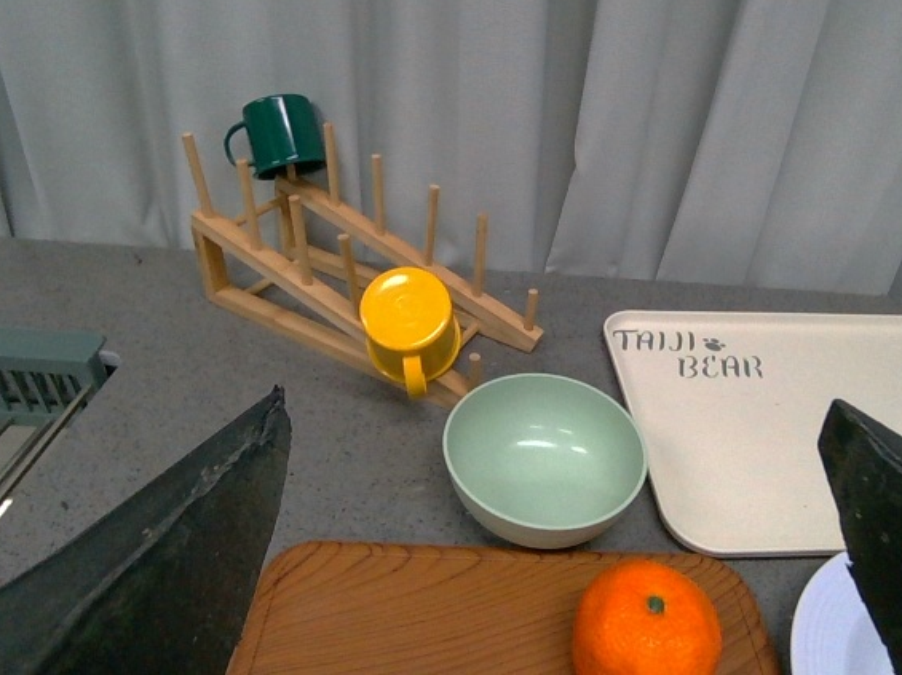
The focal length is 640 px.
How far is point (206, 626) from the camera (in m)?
0.077
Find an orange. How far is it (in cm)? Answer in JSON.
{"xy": [647, 621], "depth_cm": 30.3}
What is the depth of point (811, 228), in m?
0.691
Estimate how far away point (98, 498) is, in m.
0.434
